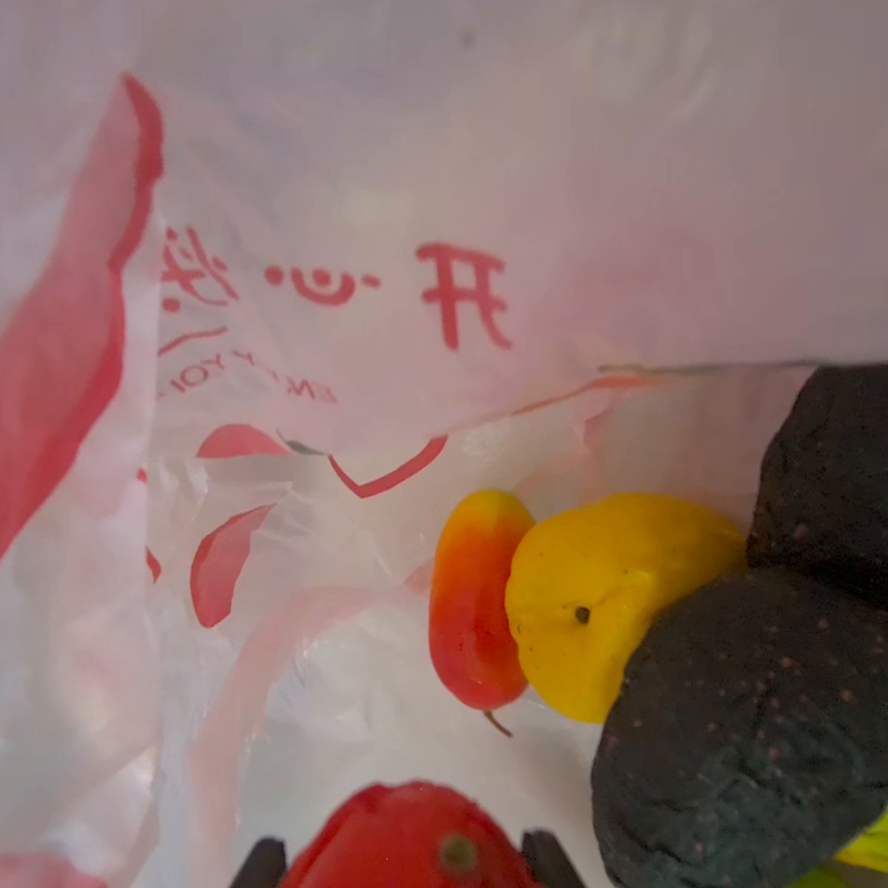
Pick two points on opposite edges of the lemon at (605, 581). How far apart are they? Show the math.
Real size ≈ 7.3 cm
Opposite edges: (523, 673), (679, 499)
Size in pixels = sqrt((679 - 523)^2 + (673 - 499)^2) = 234 px
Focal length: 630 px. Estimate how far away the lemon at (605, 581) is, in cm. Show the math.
Distance = focal length * real size / size in pixels = 630 * 7.3 / 234 = 19.7 cm
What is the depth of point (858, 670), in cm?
13.0
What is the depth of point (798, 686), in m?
0.13
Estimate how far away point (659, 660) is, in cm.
15.0
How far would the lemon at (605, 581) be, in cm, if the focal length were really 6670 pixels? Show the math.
Distance = focal length * real size / size in pixels = 6670 * 7.3 / 234 = 208.1 cm
